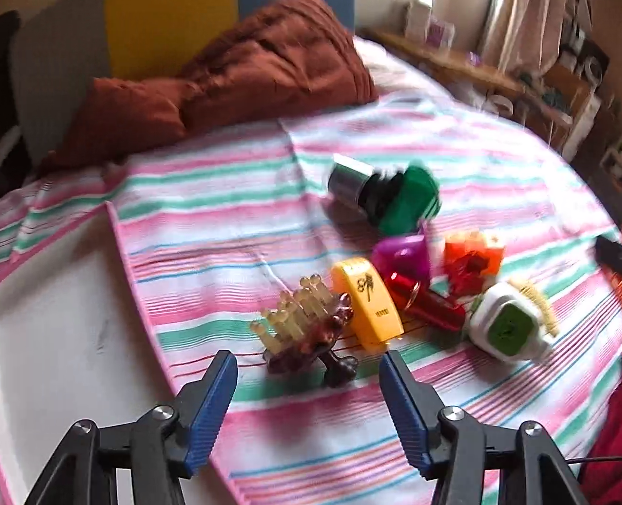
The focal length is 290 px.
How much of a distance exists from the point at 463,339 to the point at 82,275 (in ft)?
1.070

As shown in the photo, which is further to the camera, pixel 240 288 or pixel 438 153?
pixel 438 153

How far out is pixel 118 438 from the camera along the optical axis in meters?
0.057

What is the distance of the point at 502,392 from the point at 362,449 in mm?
125

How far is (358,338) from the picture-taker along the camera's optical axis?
0.191 m

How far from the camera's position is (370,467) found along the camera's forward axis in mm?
140

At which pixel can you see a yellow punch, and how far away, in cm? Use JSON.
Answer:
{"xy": [369, 304], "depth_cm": 18.4}

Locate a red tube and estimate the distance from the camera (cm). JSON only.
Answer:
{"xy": [428, 301], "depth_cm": 20.0}

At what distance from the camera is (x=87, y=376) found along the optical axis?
15.0 centimetres

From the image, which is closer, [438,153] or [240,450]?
[240,450]

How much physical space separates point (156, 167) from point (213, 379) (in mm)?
281

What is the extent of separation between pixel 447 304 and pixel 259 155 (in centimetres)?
24.7

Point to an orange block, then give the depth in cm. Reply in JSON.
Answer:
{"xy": [473, 259], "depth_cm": 20.5}

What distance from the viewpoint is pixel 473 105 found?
0.844m

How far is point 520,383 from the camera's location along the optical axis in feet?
0.587

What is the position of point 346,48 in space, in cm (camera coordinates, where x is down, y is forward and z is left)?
(-35.4, 41.2, -6.1)

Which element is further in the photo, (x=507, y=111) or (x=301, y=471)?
(x=507, y=111)

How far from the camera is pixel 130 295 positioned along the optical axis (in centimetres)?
19.2

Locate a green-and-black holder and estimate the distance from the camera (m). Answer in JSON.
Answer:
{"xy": [385, 197], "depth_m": 0.247}

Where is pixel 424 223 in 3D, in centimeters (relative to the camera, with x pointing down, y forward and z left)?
(-2.5, 22.9, -9.4)

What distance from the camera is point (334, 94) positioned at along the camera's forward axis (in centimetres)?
38.2
